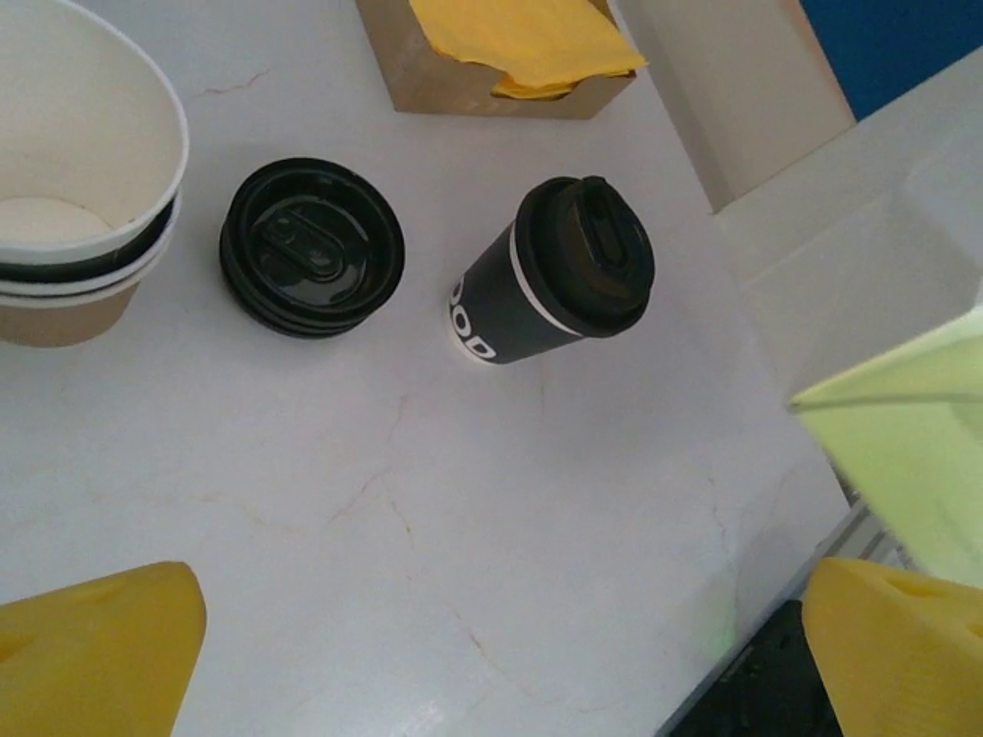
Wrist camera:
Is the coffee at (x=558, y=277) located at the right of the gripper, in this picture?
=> yes
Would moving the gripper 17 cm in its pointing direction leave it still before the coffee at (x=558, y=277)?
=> yes
